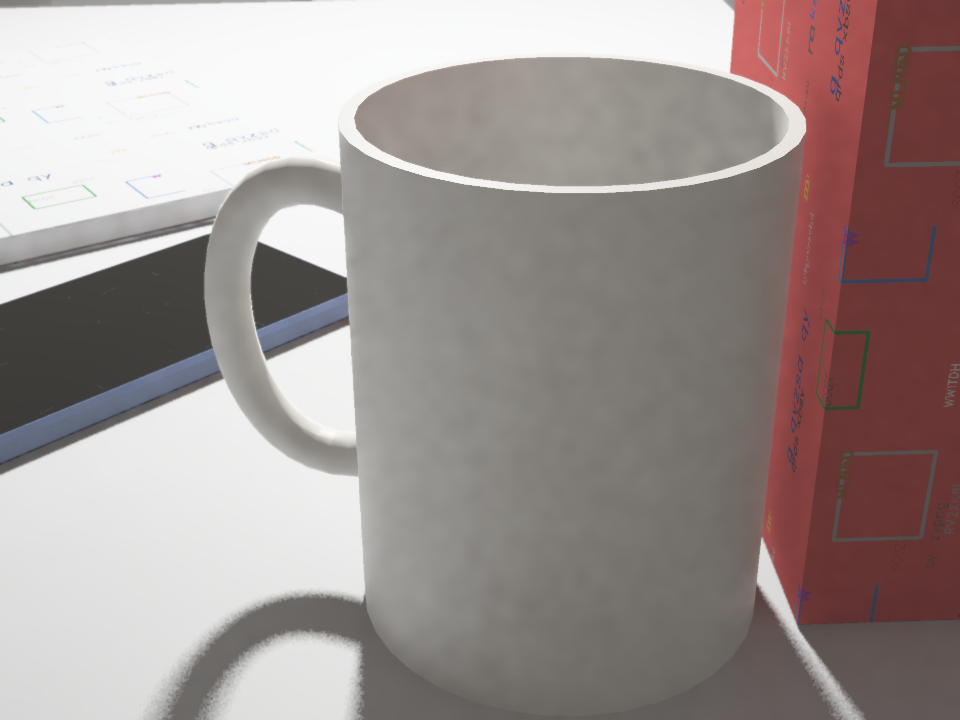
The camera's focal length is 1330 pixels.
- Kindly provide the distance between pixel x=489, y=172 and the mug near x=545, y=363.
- 8.0 centimetres
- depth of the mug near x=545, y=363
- 22.4 centimetres
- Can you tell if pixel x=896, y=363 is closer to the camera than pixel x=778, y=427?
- Yes
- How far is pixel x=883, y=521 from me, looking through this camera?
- 27.1 centimetres
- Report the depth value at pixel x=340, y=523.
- 31.8 centimetres
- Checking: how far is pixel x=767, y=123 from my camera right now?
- 25.8 centimetres
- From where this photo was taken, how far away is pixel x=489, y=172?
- 29.2 centimetres
